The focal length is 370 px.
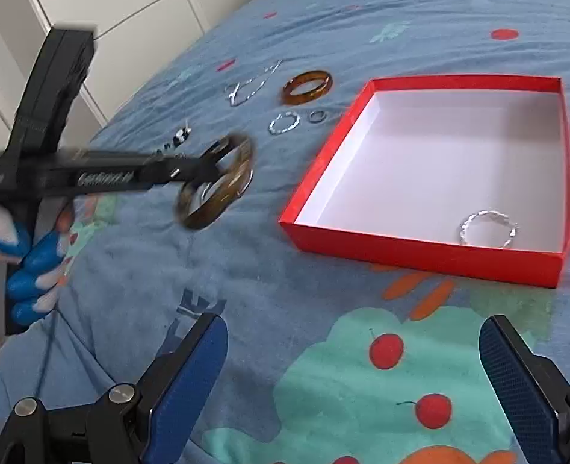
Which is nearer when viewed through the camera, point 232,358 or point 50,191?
point 50,191

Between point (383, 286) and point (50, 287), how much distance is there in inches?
9.48

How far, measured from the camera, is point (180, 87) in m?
0.76

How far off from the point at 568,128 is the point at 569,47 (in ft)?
0.84

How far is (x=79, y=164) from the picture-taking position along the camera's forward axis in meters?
0.18

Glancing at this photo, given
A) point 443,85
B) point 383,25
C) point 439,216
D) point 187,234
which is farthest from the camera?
point 383,25

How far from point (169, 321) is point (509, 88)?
39.0 cm

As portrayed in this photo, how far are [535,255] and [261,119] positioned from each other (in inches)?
15.59

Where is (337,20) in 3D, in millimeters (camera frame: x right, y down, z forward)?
(95, -448, 694)

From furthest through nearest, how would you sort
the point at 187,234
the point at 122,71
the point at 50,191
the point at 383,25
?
the point at 122,71, the point at 383,25, the point at 187,234, the point at 50,191

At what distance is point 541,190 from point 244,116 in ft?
1.34

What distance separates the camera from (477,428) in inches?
6.10

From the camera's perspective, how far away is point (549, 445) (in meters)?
0.05

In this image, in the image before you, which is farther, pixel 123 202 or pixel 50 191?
pixel 123 202

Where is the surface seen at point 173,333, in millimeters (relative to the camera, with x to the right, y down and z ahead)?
(-103, 91, 318)

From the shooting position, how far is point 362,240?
9.78 inches

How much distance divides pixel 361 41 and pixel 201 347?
599 millimetres

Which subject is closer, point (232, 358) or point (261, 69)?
point (232, 358)

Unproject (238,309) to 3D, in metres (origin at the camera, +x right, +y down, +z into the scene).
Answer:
(-0.039, 0.062, 0.295)

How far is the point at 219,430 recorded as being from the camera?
243mm

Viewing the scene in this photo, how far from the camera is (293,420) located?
217mm

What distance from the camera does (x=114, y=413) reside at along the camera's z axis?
70mm

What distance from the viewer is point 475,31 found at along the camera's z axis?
45.4 centimetres
